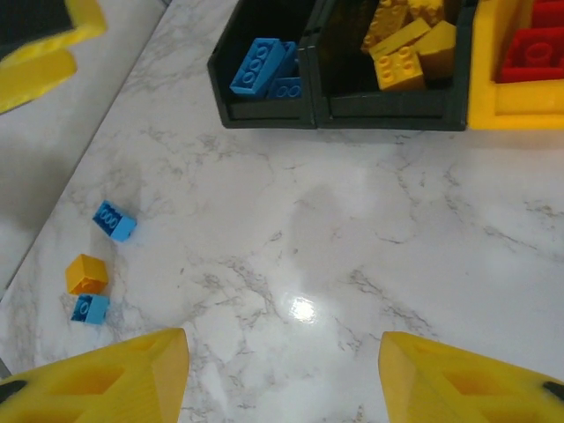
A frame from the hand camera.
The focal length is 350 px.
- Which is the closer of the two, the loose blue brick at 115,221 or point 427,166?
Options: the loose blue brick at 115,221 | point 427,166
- point 427,166
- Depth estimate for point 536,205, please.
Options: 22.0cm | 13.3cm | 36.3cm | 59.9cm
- 22.0cm
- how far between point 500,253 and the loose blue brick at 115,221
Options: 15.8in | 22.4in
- 15.8in
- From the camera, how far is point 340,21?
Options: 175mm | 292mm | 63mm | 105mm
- 292mm
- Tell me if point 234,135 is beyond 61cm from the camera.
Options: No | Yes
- No
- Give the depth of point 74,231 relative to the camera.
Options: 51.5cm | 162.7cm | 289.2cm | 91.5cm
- 51.5cm
